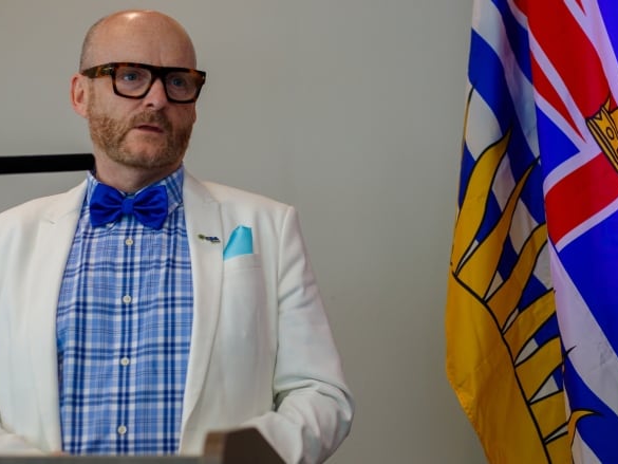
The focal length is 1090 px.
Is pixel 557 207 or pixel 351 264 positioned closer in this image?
pixel 557 207

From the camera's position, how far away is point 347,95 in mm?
3083

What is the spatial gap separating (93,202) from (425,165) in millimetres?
1112

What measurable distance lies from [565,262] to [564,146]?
0.89 feet

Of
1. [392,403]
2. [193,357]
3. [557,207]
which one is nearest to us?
[193,357]

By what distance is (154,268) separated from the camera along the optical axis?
2.21 m

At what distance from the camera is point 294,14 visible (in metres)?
3.12

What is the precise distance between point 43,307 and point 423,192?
1.28m

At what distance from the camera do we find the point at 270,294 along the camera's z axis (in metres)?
2.24

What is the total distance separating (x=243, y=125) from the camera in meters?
3.09

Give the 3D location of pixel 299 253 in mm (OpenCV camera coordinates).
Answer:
(-20, 45, 2299)

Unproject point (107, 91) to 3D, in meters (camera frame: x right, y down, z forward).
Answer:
(-0.43, -0.30, 2.29)

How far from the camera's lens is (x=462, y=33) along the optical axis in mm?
3103

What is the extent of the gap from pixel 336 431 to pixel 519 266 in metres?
0.77

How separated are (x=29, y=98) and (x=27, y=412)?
130 centimetres

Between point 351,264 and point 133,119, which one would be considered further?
point 351,264

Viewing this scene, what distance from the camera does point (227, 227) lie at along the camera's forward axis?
2294 millimetres

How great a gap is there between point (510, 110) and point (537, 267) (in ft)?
1.29

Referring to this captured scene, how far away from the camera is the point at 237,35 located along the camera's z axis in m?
3.12

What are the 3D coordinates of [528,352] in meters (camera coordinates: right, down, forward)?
(0.53, 0.29, 2.64)

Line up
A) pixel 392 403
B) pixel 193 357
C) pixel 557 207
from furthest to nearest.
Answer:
pixel 392 403, pixel 557 207, pixel 193 357

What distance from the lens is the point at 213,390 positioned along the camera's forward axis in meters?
2.09

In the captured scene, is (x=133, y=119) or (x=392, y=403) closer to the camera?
(x=133, y=119)
